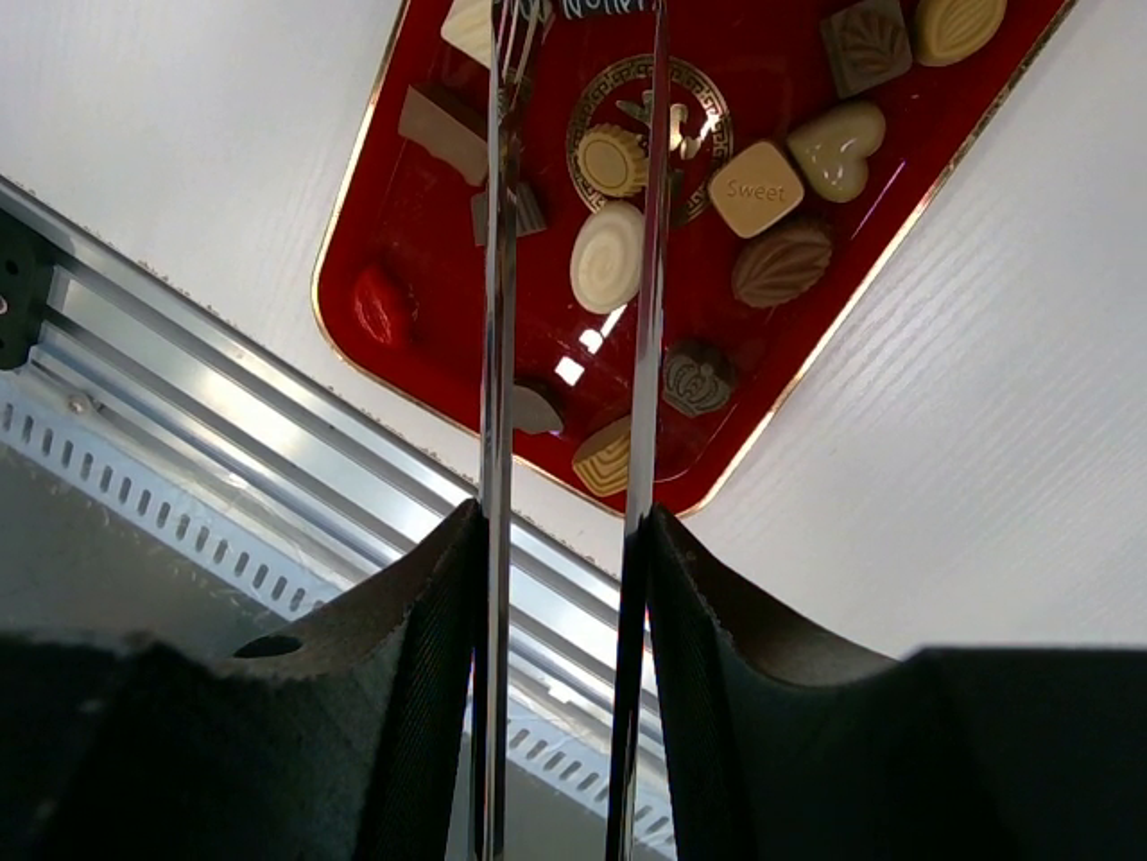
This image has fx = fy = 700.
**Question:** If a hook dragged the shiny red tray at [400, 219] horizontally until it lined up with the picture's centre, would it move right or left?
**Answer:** right

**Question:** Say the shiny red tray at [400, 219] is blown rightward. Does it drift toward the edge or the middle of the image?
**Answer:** the middle

